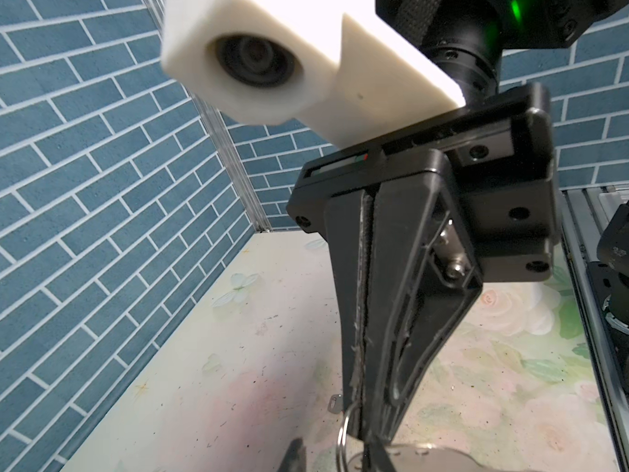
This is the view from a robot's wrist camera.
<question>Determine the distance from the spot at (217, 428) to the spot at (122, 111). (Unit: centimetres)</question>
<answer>56.1 centimetres</answer>
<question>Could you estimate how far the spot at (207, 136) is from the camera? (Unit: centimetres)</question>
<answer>80.4 centimetres</answer>
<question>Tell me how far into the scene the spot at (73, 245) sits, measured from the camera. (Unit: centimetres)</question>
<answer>53.9 centimetres</answer>
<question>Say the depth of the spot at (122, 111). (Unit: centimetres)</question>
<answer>63.2 centimetres</answer>
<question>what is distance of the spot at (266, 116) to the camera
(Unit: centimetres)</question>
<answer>9.4 centimetres</answer>
